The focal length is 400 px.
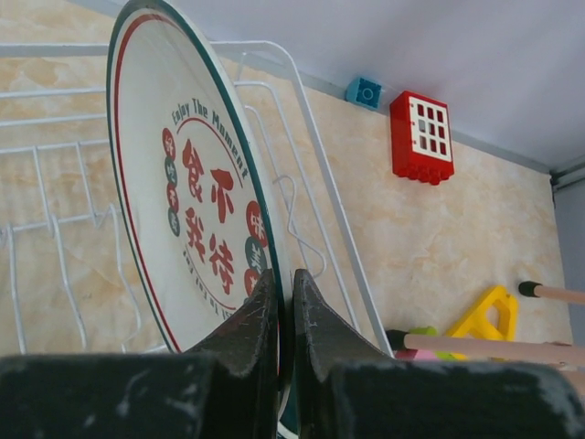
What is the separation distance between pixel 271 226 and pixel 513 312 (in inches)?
16.74

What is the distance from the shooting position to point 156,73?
0.192 meters

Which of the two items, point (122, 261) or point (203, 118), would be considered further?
point (122, 261)

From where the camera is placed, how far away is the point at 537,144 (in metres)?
0.561

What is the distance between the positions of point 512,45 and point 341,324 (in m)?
0.441

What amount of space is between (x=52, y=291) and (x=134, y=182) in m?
0.121

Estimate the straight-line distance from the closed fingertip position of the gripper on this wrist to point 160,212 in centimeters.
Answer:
12.7

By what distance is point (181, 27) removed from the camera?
0.463 ft

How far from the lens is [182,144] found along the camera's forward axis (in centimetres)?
20.1

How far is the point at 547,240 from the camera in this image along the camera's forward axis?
1.737ft

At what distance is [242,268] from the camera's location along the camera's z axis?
17.9cm

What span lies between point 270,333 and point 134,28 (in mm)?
164

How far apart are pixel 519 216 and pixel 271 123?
0.358 meters

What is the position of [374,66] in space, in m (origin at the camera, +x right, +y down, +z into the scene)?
(0.095, -0.177, 0.456)

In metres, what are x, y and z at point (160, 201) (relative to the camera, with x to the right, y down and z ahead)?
(-0.080, -0.011, 0.241)

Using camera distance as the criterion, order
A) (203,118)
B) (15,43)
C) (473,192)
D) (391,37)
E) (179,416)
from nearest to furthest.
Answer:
(179,416) → (203,118) → (15,43) → (391,37) → (473,192)

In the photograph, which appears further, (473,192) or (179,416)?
(473,192)

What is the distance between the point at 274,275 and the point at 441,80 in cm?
42.7

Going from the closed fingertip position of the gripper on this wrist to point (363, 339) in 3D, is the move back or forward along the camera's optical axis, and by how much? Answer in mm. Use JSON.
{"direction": "back", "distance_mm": 65}

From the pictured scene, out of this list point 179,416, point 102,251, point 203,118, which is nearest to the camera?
point 179,416

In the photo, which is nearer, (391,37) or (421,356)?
(421,356)

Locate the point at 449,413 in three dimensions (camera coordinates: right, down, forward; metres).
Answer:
(0.013, 0.016, 0.031)

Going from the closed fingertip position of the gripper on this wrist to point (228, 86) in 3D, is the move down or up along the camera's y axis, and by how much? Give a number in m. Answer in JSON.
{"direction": "up", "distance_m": 0.064}

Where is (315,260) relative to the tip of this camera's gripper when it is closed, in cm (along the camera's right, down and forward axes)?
(2.4, 1.9, 24.0)

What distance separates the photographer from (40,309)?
291 millimetres

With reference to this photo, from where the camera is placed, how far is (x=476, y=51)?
42.4 centimetres

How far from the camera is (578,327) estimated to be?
1.665ft
